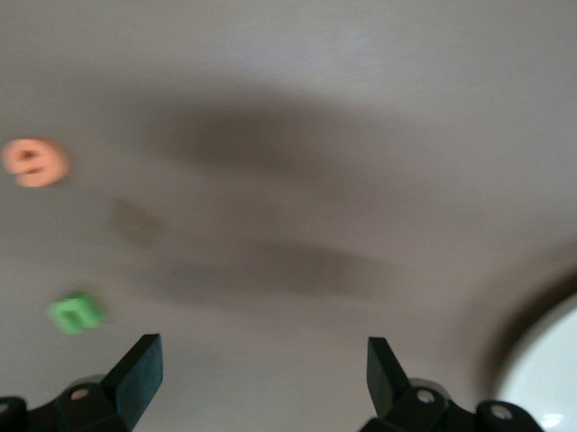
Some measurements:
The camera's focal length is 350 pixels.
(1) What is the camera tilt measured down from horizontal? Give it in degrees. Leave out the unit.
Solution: 70
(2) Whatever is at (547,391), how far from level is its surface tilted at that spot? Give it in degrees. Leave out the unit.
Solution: 5
